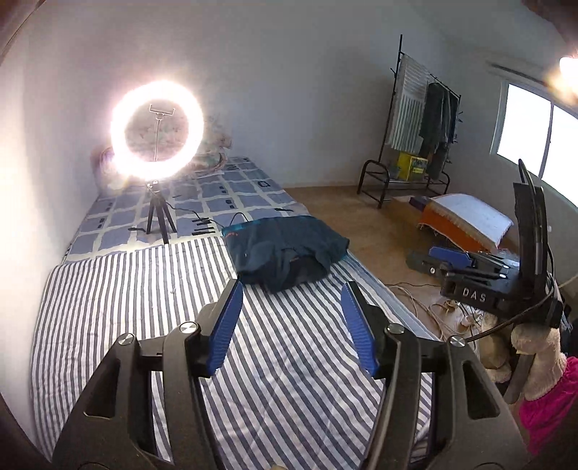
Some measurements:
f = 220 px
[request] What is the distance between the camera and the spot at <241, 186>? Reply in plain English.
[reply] Roughly 1.13m from the viewpoint.
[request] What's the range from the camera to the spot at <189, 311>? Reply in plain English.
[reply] Roughly 0.44m from the viewpoint.
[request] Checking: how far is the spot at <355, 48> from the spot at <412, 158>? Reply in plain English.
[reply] The distance is about 1.30m.
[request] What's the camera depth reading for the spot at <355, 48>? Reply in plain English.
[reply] That's 1.47m.
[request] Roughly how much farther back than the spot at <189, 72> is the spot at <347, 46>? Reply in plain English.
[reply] 0.32m farther.
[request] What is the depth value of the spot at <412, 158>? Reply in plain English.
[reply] The spot at <412, 158> sits about 2.08m away.
